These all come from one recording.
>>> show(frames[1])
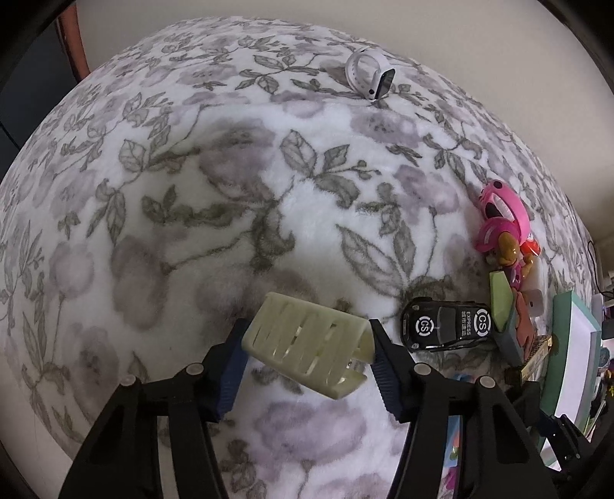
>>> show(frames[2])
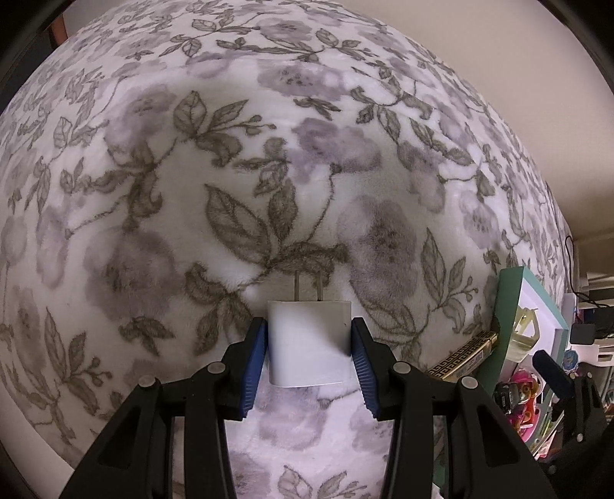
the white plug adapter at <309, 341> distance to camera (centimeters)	11
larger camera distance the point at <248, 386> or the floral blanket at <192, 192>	floral blanket at <192, 192>
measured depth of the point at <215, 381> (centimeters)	7
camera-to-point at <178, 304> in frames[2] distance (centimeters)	12
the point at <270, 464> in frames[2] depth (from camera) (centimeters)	11
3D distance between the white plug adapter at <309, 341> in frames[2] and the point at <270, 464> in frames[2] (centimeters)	10
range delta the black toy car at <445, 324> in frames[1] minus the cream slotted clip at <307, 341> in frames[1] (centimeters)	3
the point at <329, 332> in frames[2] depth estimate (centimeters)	11
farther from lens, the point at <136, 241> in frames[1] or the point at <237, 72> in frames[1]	point at <237, 72> in frames[1]
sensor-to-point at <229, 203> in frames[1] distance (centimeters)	14
